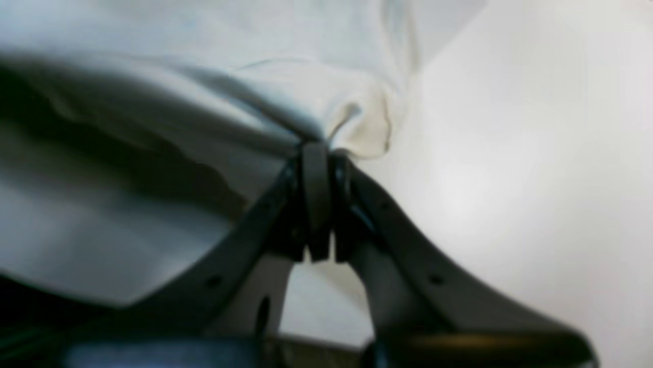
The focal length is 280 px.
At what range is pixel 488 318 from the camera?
0.159 ft

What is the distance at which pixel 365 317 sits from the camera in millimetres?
232

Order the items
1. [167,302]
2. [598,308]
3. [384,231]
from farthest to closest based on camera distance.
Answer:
[598,308]
[384,231]
[167,302]

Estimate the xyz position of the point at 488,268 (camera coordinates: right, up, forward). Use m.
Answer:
(0.147, -0.076, 0.254)

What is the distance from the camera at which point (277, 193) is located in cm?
9.0

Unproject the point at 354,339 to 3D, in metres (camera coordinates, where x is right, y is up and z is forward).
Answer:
(0.022, -0.127, 0.229)

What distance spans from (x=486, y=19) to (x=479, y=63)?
0.179ft

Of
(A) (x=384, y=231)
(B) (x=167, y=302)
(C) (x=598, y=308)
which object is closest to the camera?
(B) (x=167, y=302)

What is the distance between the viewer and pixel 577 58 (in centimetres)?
30.3

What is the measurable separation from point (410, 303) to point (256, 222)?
0.04 m

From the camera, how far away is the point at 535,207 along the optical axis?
269 mm

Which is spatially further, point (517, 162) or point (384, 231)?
point (517, 162)

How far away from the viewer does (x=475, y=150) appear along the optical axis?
0.877 ft

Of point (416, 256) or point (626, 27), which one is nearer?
point (416, 256)

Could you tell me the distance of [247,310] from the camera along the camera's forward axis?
6.1cm

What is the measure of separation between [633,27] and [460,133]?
283 mm

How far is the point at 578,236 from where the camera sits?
10.65 inches

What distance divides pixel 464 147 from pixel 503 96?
0.07 meters

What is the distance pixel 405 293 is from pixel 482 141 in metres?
0.26

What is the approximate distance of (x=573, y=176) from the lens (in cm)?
27.8

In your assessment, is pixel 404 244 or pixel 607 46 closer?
pixel 404 244

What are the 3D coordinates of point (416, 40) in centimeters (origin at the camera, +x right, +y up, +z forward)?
(8.7, 14.2, 27.5)

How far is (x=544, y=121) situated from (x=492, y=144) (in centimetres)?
6.8
